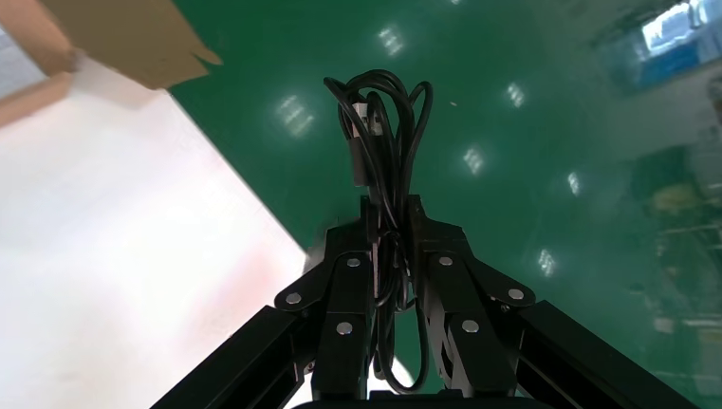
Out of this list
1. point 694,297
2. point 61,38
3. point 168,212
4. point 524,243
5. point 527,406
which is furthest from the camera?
point 694,297

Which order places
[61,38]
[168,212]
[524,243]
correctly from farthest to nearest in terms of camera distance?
1. [524,243]
2. [168,212]
3. [61,38]

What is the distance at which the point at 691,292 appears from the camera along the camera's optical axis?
95.29 inches

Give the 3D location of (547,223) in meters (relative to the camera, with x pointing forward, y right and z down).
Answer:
(1.733, 0.787, 0.080)

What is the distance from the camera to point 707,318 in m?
2.439

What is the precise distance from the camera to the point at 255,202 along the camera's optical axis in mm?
443

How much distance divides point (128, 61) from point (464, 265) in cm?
38.1

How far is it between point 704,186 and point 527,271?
2.045 meters

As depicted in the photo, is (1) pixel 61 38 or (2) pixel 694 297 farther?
(2) pixel 694 297

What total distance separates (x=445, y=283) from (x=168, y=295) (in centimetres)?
33.3

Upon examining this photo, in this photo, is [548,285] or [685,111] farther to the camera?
[685,111]

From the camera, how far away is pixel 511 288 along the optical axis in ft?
0.344

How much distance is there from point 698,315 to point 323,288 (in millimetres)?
3097

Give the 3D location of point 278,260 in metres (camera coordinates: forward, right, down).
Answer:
(0.445, -0.089, 0.060)

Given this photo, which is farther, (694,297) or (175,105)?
(694,297)

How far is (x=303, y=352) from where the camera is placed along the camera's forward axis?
99 millimetres

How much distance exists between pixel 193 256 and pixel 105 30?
0.713 ft

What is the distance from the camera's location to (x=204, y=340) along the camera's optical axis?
1.246 ft

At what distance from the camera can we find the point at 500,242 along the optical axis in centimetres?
156.0

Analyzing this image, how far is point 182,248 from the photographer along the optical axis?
38.5 centimetres

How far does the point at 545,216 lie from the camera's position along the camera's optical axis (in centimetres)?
173.1

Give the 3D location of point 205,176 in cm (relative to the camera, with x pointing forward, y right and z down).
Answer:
(41.4, -15.6, -2.8)

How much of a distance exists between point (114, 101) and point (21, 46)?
77 mm
